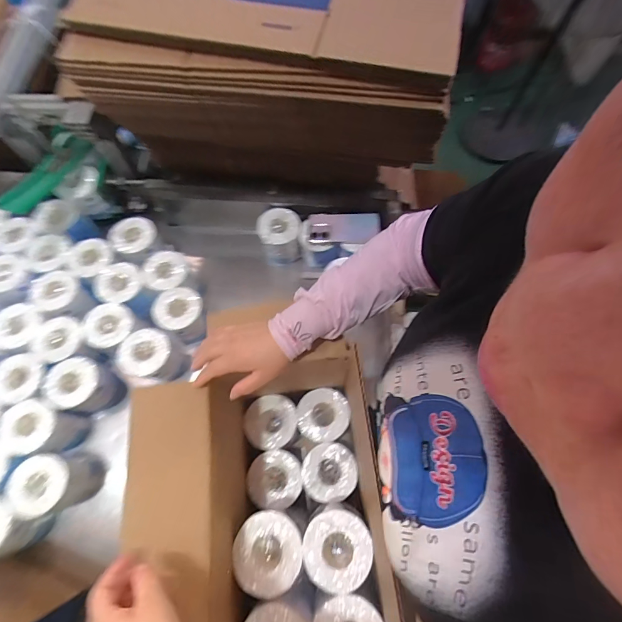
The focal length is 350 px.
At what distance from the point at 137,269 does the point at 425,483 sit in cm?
76.3

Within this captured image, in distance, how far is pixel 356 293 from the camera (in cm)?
46.5

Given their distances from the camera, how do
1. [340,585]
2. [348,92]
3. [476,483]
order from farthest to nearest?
[348,92]
[340,585]
[476,483]

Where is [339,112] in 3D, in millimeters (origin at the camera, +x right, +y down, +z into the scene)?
(48, -337, 595)

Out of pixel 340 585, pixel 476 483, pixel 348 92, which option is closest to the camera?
pixel 476 483

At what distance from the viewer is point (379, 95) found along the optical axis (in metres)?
0.555

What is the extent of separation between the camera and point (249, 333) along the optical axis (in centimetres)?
47.5

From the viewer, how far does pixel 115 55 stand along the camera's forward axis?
1.868 feet

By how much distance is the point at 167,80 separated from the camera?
0.572m

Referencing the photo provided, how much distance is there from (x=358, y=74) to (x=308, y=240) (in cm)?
37.6

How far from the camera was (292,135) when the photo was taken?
2.242 ft

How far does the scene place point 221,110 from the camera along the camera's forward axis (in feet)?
2.003

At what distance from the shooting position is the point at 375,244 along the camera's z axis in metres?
0.469

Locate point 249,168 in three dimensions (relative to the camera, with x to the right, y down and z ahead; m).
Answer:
(-0.159, -0.366, 0.904)

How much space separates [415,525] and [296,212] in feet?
2.515

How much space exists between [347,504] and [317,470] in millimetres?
84

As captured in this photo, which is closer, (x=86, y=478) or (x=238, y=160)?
(x=86, y=478)

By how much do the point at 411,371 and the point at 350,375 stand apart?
35.5cm

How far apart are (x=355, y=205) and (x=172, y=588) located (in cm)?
80.1

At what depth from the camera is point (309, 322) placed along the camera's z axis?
1.493ft

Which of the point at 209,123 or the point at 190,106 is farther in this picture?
the point at 209,123

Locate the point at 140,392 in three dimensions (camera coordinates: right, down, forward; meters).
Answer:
(-0.228, 0.109, 0.468)
